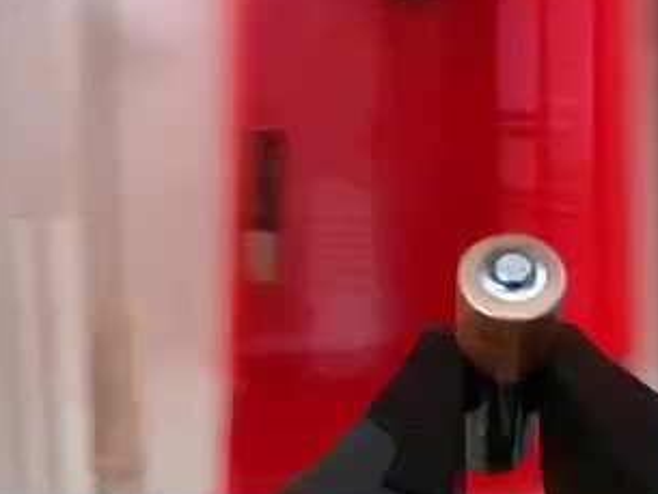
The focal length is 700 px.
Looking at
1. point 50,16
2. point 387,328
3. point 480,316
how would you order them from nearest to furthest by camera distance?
point 480,316 < point 50,16 < point 387,328

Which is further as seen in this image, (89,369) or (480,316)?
(89,369)

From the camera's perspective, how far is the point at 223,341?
0.242 meters

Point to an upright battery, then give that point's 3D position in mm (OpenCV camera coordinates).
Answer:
(510,290), at (22, 5, 84)

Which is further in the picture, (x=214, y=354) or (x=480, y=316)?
(x=214, y=354)

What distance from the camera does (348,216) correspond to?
248mm

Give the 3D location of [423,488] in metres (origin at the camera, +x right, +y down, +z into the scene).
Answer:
(0.008, 0.021, 0.060)

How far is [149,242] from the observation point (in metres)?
0.236

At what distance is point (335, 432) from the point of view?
24.9 cm

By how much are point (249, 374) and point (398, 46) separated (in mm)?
126

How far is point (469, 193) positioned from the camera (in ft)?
0.841

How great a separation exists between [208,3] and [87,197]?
0.074 metres

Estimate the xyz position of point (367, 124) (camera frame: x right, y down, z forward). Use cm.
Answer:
(1.4, -4.4, 24.8)

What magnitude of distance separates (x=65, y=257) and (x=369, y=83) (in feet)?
0.374

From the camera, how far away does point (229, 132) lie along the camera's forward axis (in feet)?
0.788

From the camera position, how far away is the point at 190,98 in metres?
0.237

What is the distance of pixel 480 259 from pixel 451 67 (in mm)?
182

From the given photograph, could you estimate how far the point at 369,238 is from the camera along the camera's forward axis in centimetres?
25.0
